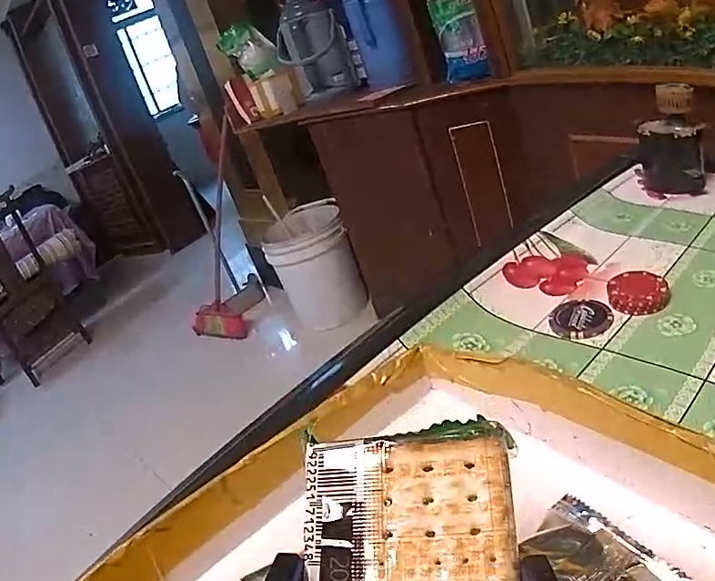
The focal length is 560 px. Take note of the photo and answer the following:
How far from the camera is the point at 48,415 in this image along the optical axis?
2286 millimetres

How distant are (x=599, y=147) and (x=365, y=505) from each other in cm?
125.1

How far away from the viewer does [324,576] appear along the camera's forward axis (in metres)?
0.10

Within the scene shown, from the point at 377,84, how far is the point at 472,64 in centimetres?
31.1

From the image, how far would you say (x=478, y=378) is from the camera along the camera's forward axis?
0.25 metres

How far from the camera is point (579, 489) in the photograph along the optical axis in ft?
0.66

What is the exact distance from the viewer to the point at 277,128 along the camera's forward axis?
1971mm

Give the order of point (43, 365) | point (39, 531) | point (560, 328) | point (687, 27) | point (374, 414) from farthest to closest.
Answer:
point (43, 365) > point (39, 531) > point (687, 27) > point (560, 328) > point (374, 414)

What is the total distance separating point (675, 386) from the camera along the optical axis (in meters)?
0.24

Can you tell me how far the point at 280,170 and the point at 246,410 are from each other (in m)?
0.88

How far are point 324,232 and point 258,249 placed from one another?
686mm

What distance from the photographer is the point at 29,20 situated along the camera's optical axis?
364.5cm

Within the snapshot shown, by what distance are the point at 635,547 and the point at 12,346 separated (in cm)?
320.6

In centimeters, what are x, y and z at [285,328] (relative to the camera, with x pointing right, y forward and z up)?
(-27.3, 211.3, -13.8)

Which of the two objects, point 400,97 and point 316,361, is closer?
point 400,97

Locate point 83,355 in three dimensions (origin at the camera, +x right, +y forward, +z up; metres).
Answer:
(-1.467, 2.737, -0.275)

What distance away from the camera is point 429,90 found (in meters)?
1.37

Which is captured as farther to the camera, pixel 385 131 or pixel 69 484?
pixel 69 484

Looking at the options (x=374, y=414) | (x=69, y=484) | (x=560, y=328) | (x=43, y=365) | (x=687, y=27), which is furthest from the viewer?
(x=43, y=365)

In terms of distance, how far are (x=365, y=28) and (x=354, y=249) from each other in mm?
705

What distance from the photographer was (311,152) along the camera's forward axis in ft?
6.74

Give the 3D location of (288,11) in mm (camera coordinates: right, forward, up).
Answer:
(-211, 1500, 832)

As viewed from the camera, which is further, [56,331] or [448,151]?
[56,331]
